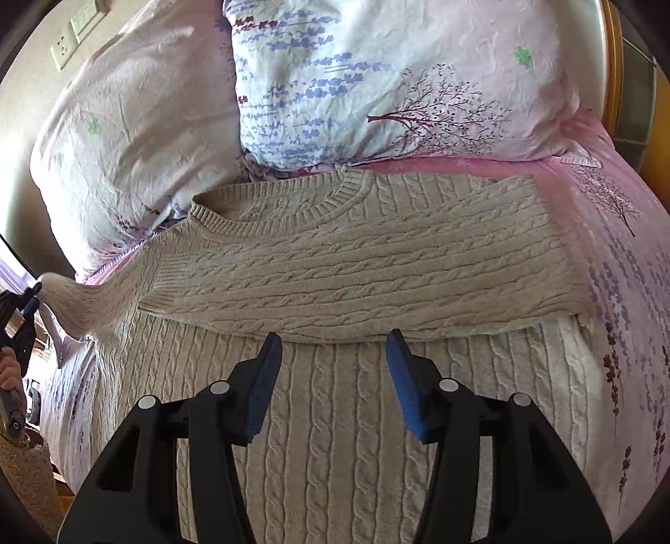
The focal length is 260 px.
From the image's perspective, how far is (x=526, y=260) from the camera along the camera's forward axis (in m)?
0.146

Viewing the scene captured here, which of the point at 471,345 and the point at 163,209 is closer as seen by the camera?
the point at 471,345

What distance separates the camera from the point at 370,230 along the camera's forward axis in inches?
8.47

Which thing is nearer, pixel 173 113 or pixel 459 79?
pixel 459 79

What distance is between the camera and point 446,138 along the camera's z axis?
21.7cm

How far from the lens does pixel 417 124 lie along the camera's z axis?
0.697 ft

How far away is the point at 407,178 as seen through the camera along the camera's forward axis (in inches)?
9.41

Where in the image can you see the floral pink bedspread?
(620, 259)

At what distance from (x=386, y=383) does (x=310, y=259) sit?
11.9 cm

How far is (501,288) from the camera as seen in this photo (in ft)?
0.484

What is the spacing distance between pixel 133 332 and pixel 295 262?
0.215m

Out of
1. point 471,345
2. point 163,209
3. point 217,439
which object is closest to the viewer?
point 217,439

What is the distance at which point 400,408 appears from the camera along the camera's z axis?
0.130 metres

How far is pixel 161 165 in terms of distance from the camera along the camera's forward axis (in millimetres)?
248

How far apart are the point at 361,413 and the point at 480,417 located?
0.286 feet

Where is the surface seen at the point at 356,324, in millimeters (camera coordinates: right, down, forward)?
(15, 35, 170)

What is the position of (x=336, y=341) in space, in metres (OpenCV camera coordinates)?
(0.001, 0.046, 0.167)

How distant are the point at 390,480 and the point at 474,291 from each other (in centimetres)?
13.0
